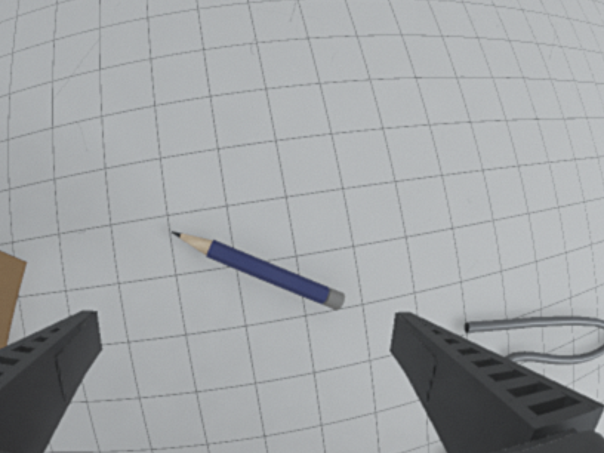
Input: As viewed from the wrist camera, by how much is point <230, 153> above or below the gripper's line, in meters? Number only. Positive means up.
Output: +0.056
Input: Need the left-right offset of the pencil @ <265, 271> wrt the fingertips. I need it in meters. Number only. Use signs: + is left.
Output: -0.010
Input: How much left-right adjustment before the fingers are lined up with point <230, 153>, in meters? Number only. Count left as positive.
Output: +0.009
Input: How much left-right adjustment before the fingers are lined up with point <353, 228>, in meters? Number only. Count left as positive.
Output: -0.059
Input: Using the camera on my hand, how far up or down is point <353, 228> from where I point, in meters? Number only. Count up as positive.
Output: +0.015
